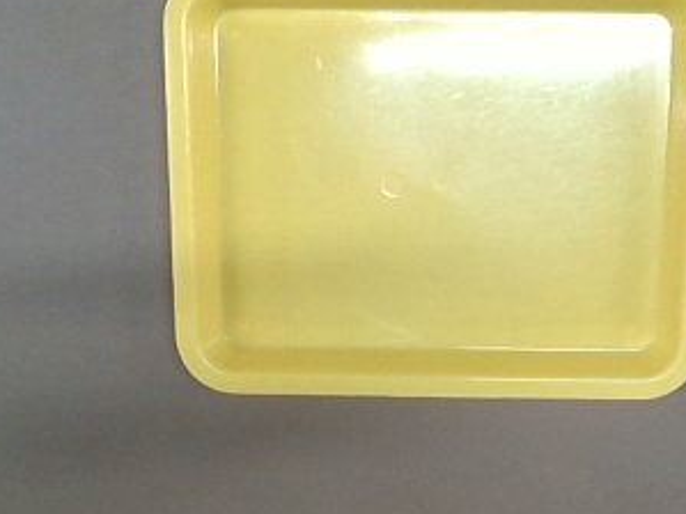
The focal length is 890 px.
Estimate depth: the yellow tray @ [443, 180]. 56.3 cm
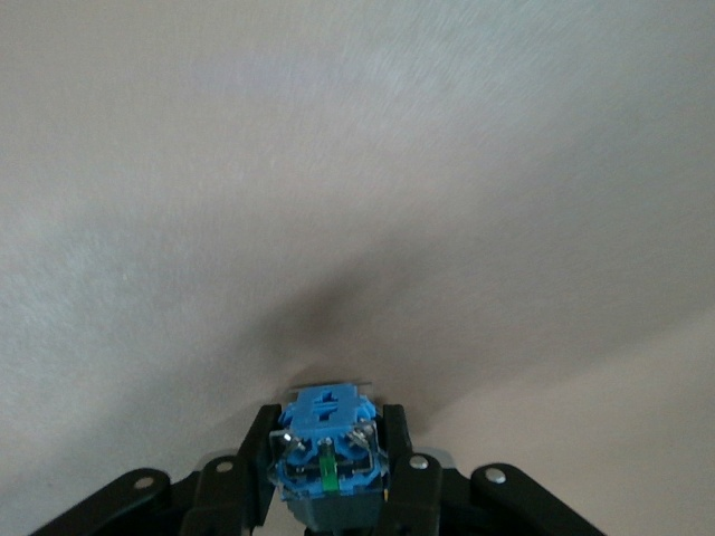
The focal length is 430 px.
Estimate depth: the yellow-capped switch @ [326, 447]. 12.6 cm
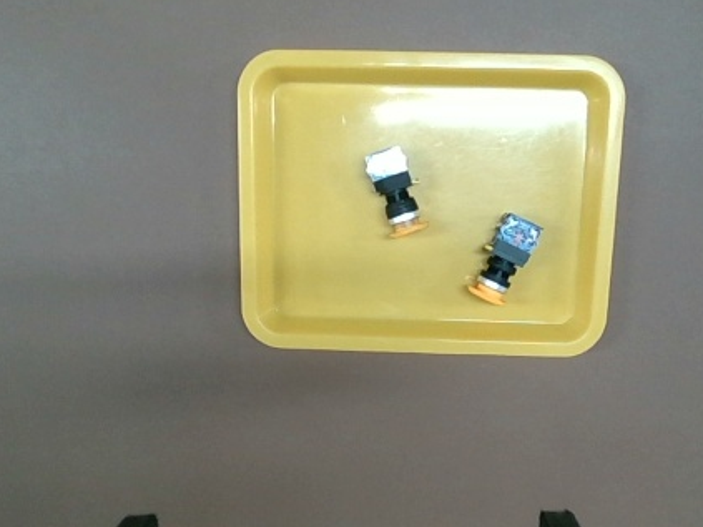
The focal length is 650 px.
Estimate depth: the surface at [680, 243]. 56.9 cm
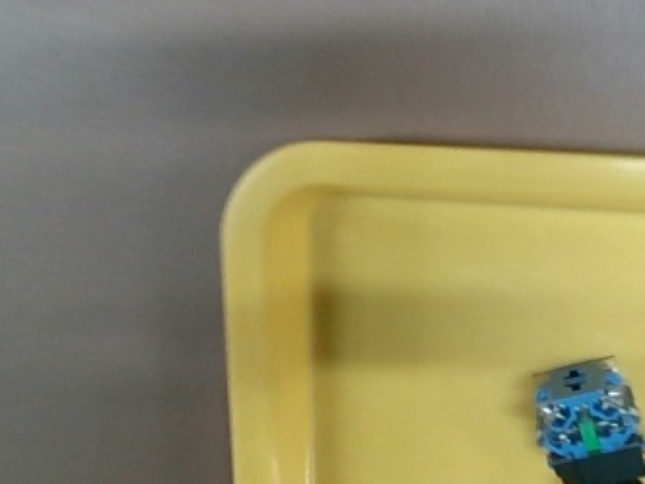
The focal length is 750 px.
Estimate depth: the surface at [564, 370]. 27.0 cm
